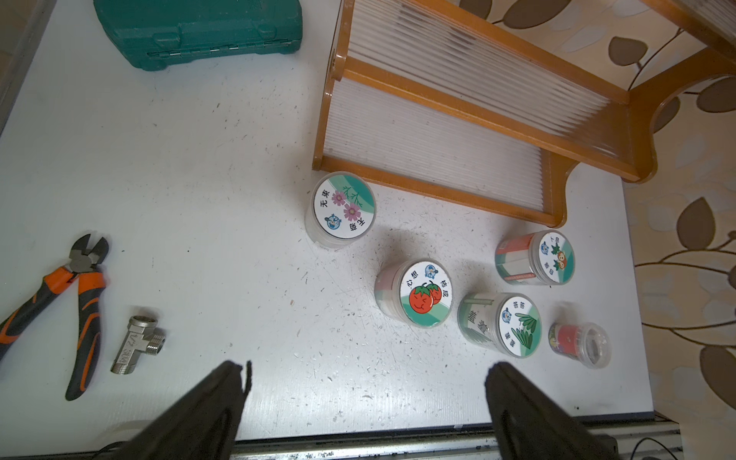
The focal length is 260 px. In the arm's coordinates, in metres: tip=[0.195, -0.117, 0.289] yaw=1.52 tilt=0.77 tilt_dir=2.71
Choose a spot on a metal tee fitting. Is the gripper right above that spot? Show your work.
Metal tee fitting: at (144, 339)
Where the gripper would land: (297, 315)
Offset right in the image ≈ -0.164 m
Offset up in the image ≈ -0.018 m
Image right, in the arm's axes = (cos(yaw), sin(yaw)) = (cos(1.52), sin(1.52)) = (0.051, 0.999)
Image up, in the arm's axes = (-sin(yaw), cos(yaw)) = (-0.999, 0.051)
Move = offset right × image right + offset up × image up = -0.164 × (0.051, 0.999) + (-0.018) × (-0.999, 0.051) = (0.010, -0.165) m
Target = tip + move = (0.195, -0.117) + (0.010, -0.165) = (0.205, -0.282) m
Length of the move = √(0.010² + (-0.165)²) = 0.165 m
Lined up (within 0.02 m)? 0.165 ≥ 0.02, so no
